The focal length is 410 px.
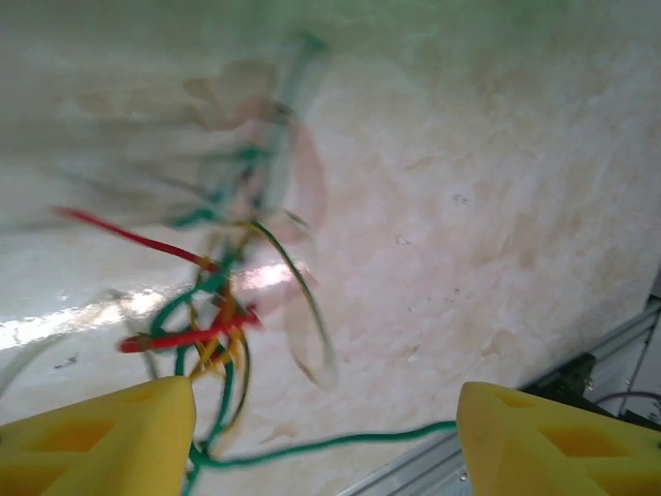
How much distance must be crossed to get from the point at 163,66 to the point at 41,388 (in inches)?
5.29

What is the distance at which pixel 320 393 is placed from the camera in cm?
25.3

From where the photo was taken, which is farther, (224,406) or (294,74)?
(224,406)

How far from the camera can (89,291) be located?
158mm

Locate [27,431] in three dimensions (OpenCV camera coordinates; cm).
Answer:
(-4.9, 3.0, 6.7)

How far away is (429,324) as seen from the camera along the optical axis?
11.48 inches

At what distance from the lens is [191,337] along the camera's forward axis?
190 millimetres

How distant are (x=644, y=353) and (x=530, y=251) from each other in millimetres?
486

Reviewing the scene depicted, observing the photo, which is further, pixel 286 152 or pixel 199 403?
pixel 199 403

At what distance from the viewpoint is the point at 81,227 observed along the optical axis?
0.490 feet

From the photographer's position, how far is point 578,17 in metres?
0.266

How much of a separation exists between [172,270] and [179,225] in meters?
0.020

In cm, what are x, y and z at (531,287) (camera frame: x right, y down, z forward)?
(18.4, 3.2, 35.8)

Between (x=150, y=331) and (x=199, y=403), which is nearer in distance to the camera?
(x=150, y=331)

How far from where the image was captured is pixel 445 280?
0.932 ft

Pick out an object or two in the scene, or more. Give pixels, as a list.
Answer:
- green cable (342, 439)

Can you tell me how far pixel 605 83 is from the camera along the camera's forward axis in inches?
12.26

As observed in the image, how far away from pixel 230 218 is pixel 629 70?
1.140 feet
